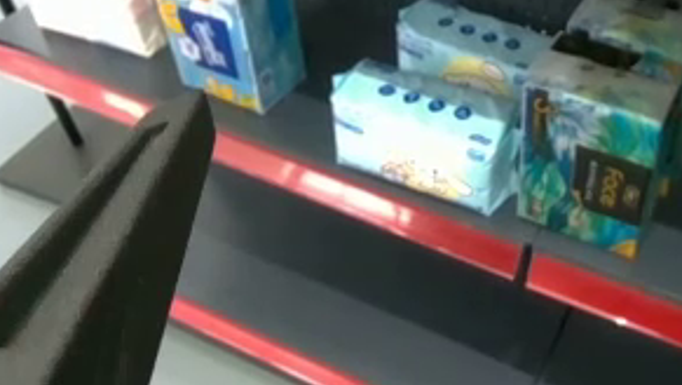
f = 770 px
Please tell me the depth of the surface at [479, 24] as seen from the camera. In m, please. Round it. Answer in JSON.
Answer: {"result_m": 0.89}
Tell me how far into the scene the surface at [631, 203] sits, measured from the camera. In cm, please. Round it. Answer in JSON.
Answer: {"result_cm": 71}
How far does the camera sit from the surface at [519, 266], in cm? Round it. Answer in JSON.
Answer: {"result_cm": 80}
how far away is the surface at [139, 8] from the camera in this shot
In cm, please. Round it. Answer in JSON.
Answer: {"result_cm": 102}
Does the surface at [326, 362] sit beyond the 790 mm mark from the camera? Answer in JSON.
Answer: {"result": true}
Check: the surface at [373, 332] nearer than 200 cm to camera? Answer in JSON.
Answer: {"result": true}
